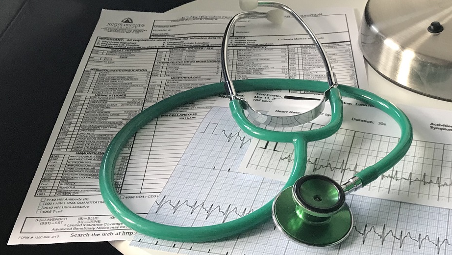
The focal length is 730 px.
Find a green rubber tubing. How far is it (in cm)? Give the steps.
Position in the image: (253, 132)
Edge pixels: (102, 190), (401, 111)
Apparent span = √((401 − 102)² + (190 − 111)²) = 309 px
Actual span ≈ 19.2 cm
Depth = focal length × actual span ÷ apparent span = 730 × 19.2 ÷ 309 = 45.4 cm
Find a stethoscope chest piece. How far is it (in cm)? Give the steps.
Position in the image: (313, 212)
Edge pixels: (275, 199), (353, 225)
Apparent span = √((353 − 275)² + (225 − 199)²) = 82 px
Actual span ≈ 4.5 cm
Depth = focal length × actual span ÷ apparent span = 730 × 4.5 ÷ 82 = 40.1 cm
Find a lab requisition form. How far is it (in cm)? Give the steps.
Position in the image: (146, 80)
Edge pixels: (8, 242), (350, 9)
Apparent span = √((350 − 8)² + (242 − 9)²) = 414 px
Actual span ≈ 30.5 cm
Depth = focal length × actual span ÷ apparent span = 730 × 30.5 ÷ 414 = 53.8 cm
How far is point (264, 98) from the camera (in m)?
0.532
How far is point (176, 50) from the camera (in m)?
0.585
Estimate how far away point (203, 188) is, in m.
0.445
